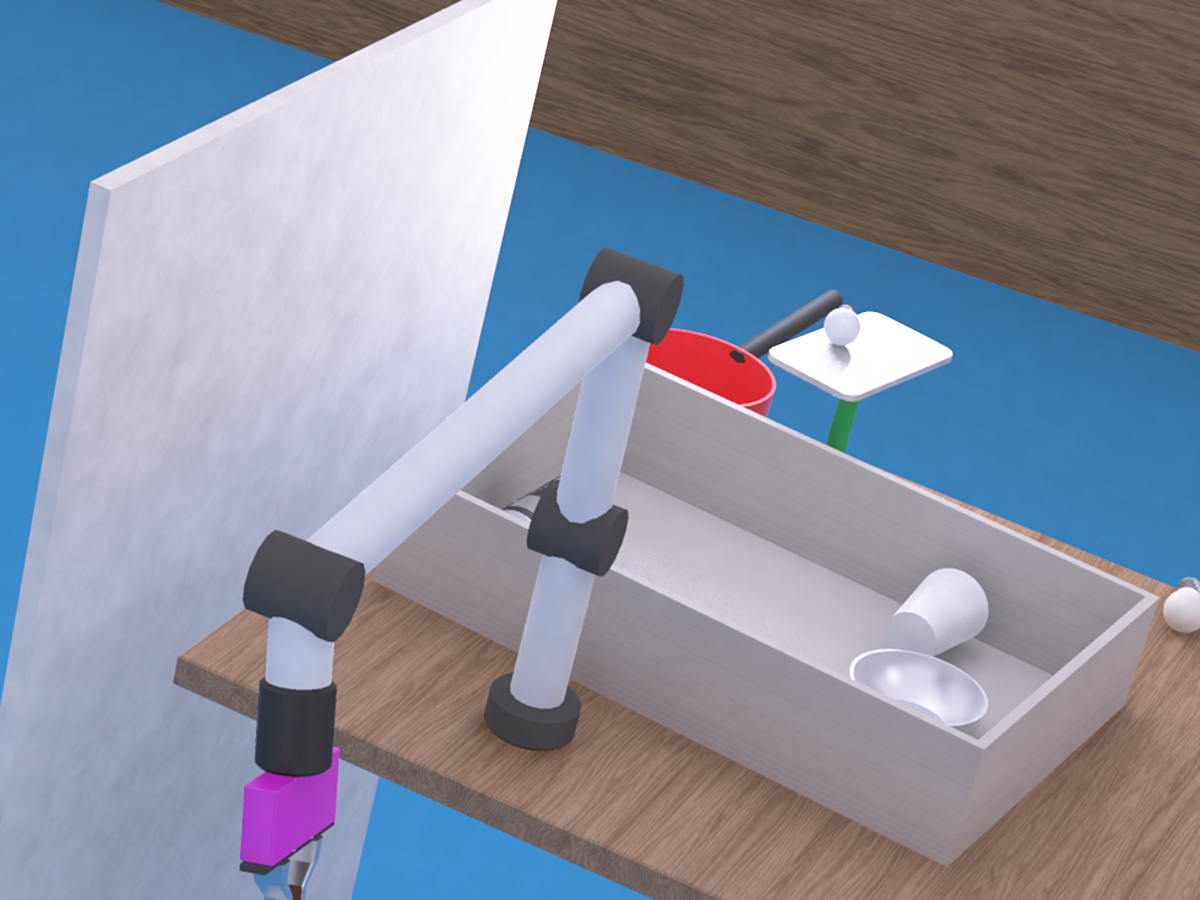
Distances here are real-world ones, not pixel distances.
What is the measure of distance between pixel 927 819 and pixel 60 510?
2.591 feet

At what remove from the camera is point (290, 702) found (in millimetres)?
2567

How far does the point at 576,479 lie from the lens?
2.996m

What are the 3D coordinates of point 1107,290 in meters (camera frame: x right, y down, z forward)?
(0.938, -0.295, 6.671)

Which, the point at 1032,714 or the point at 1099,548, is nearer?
the point at 1032,714

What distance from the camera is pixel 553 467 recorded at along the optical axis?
353.4 centimetres

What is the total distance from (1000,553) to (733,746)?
0.403 meters

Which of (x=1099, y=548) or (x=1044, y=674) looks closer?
(x=1044, y=674)

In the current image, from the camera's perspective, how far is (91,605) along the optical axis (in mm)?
3244

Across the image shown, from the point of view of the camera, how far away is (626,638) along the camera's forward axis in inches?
125.09

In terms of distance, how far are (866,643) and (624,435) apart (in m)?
0.514

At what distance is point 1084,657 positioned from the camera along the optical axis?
3.214 meters

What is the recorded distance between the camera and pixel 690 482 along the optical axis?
140.40 inches

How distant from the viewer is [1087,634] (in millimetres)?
3392

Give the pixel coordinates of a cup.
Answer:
(939, 614)

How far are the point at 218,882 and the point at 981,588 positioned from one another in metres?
0.923

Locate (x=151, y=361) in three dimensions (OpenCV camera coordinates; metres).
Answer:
(-0.393, -0.078, 3.165)

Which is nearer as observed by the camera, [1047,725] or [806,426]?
[1047,725]
